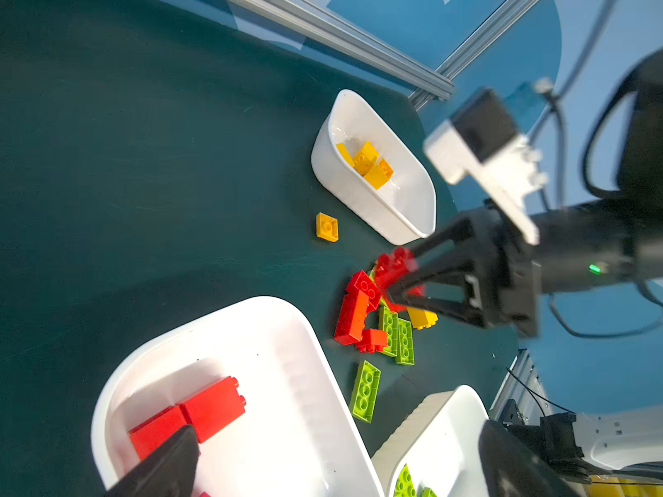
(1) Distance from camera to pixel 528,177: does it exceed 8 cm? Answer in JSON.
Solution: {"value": true}
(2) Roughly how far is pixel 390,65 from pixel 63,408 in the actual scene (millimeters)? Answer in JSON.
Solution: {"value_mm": 661}
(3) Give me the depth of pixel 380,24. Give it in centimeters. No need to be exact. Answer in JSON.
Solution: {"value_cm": 54}
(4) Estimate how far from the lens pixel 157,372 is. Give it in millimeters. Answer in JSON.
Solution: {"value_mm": 225}
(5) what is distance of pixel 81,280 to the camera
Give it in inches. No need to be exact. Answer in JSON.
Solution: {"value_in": 9}
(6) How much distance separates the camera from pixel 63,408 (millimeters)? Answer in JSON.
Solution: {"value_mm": 187}
